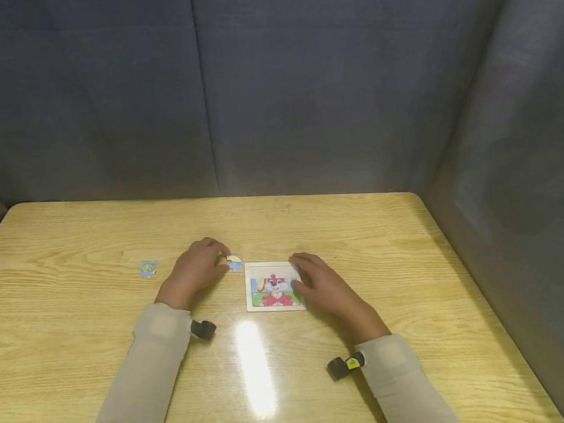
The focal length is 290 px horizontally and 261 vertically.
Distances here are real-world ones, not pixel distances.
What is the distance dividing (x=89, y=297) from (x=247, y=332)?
29.9cm

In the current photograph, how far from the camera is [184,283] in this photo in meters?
0.456

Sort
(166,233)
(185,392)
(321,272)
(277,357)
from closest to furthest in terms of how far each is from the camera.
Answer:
(185,392)
(277,357)
(321,272)
(166,233)

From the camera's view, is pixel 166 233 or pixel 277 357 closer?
pixel 277 357

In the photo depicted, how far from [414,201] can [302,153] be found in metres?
0.324

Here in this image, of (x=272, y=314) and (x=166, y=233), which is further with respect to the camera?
(x=166, y=233)

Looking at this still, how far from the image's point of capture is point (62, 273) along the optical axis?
530 mm

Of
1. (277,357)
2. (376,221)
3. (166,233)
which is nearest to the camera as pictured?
(277,357)

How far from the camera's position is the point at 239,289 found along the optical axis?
55.2 centimetres

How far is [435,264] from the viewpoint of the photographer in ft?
2.121

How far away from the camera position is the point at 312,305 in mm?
530

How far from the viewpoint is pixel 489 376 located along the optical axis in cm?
51.2

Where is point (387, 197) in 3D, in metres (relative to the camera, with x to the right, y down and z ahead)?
(0.261, -0.037, 0.778)

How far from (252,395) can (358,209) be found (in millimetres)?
486

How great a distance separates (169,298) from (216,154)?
336 millimetres

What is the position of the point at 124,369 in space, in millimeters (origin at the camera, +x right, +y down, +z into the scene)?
(-213, 237, 377)

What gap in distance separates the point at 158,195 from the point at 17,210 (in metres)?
0.322

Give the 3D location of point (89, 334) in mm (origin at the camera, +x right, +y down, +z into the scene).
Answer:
(-325, 230, 462)

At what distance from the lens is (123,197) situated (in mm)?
653

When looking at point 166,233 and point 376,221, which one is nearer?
point 166,233

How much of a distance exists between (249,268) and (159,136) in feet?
1.100

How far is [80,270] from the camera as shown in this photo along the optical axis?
0.538 metres

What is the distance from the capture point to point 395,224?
0.711 m
